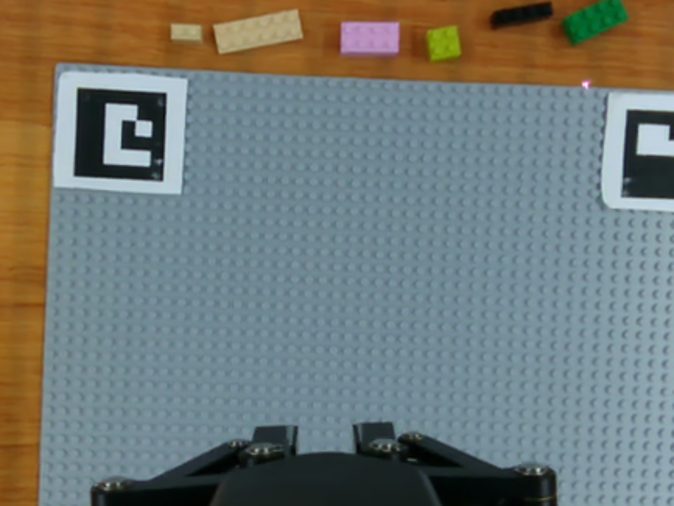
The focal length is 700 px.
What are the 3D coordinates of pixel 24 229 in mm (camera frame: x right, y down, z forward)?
(-172, -13, 386)

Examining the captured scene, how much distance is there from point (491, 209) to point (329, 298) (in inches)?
4.04

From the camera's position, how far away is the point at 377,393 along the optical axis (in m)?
0.389

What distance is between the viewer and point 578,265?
39.3cm

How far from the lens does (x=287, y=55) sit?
0.390 meters

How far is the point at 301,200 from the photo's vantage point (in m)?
0.389

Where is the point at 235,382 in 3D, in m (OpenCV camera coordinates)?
(-0.056, 0.071, 0.386)

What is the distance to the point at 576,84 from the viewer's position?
15.53 inches

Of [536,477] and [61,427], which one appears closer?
[536,477]

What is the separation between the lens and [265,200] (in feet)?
1.274

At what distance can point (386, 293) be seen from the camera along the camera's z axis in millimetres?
390

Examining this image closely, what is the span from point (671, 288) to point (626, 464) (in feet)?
0.332

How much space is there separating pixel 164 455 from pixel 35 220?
0.483 feet

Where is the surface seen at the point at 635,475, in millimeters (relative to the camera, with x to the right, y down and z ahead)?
(167, 124, 395)

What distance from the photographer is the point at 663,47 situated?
15.58 inches

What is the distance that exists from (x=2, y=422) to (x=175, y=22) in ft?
0.782

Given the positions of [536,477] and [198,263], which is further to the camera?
[198,263]

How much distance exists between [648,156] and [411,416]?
0.638 feet

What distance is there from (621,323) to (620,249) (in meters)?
0.041

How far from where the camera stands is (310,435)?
1.268 feet
